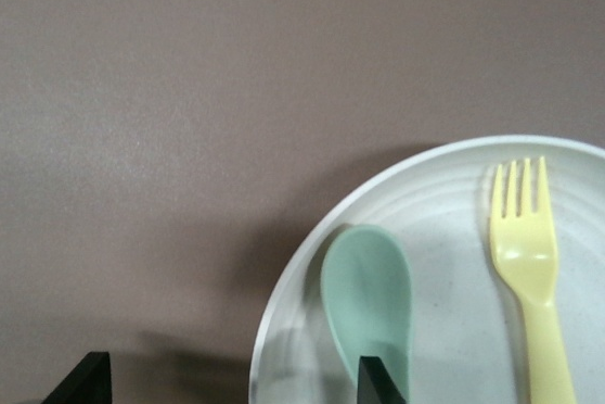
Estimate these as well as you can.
1. The plate at (429, 199) lands on which side, right or left, if the image is flipped top-to-bottom?
right
2. When listing objects in order starting from the image's left edge, does the small pale yellow plastic fork at (522, 227) come after or before the gripper?
after
